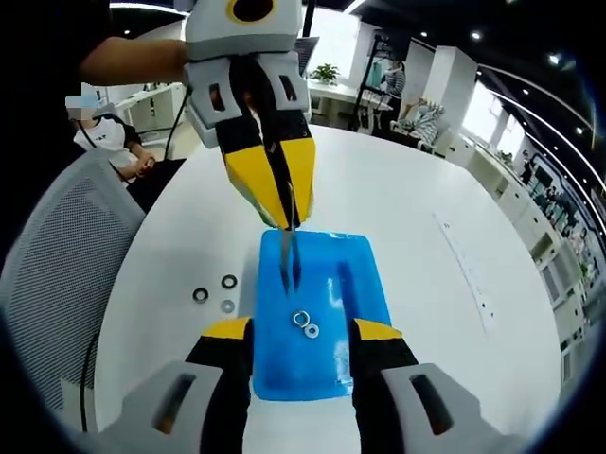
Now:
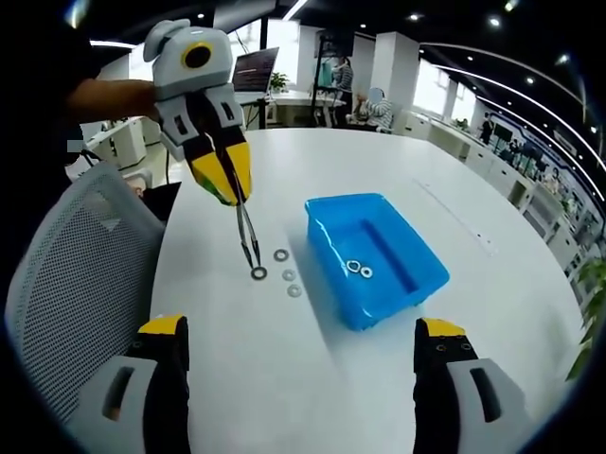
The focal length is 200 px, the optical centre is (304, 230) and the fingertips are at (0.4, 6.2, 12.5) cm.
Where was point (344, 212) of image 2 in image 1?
[321, 249]
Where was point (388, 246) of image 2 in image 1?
[356, 304]
